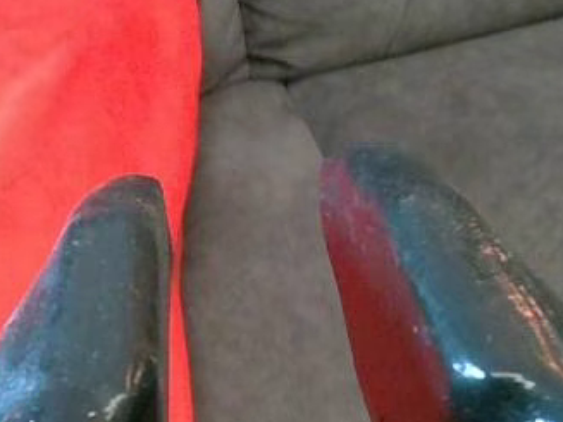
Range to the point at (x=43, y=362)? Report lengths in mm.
About 58 millimeters
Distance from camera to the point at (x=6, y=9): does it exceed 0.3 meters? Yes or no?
Yes
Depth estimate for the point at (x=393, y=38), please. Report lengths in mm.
About 578 millimeters
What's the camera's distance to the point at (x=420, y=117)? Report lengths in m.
About 0.521 meters
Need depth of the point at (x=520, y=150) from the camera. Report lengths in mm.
About 479 millimeters
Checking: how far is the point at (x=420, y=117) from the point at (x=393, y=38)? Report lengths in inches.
About 3.6 inches
